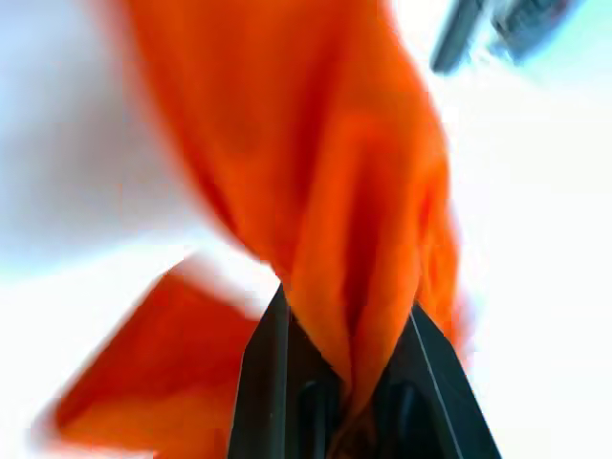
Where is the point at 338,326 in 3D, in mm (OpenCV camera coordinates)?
(7, 17, 65)

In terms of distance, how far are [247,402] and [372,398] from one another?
0.067 ft

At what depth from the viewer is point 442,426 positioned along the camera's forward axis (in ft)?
0.186

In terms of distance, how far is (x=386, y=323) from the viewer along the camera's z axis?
6.4 centimetres

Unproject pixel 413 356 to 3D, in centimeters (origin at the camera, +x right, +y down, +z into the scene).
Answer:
(1.9, 2.1, 6.2)

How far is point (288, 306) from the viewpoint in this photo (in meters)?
0.066

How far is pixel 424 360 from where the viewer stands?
0.201 feet

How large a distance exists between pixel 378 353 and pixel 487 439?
20mm

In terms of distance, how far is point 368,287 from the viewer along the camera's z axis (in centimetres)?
6.5

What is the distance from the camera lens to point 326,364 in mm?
62

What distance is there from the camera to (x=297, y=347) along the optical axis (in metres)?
0.062

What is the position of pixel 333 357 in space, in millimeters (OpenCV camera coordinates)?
(6, 21, 63)

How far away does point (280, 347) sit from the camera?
0.061 metres

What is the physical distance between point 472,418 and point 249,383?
3.5cm

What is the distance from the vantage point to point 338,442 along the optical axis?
0.062 m
